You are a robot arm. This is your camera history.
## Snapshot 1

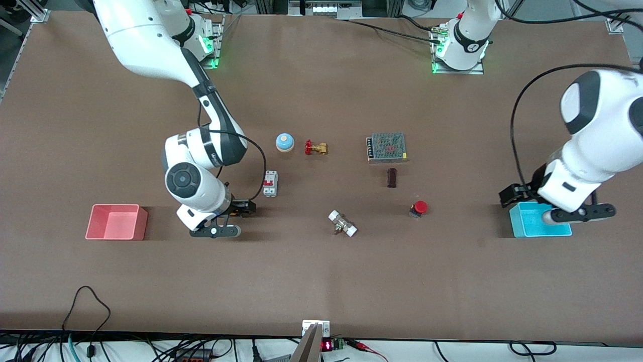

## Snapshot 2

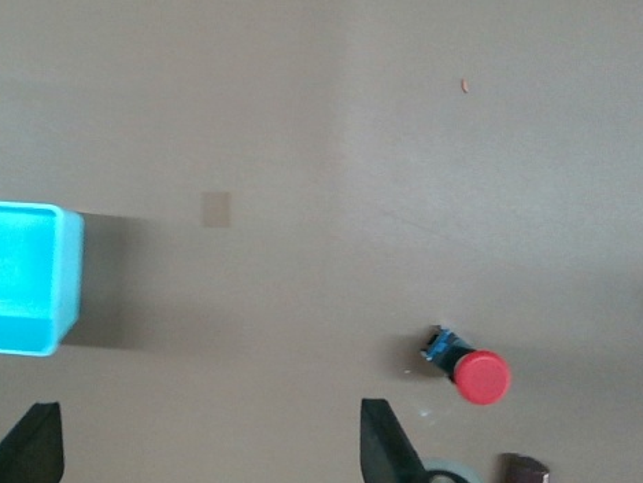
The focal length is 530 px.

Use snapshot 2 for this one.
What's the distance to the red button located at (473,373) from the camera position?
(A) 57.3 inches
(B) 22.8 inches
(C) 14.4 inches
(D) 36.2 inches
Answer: (C)
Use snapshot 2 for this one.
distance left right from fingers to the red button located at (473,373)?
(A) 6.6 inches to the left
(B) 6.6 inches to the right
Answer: (B)
